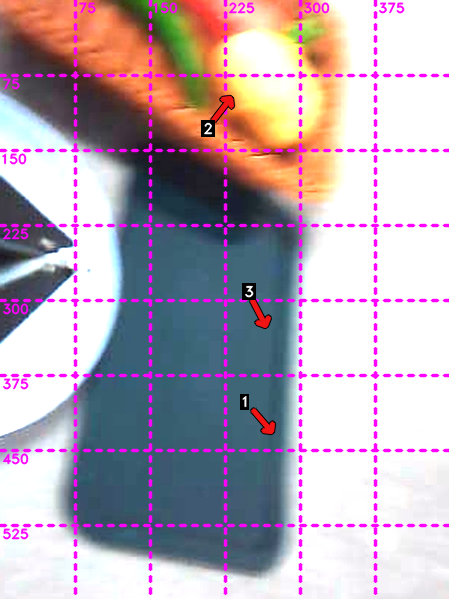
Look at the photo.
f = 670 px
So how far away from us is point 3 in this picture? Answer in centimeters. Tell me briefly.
49.3 centimeters from the camera.
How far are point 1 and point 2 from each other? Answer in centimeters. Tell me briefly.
Just about 23.3 centimeters.
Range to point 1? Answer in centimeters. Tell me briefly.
47.2 centimeters, roughly.
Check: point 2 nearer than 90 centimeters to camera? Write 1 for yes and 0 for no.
1
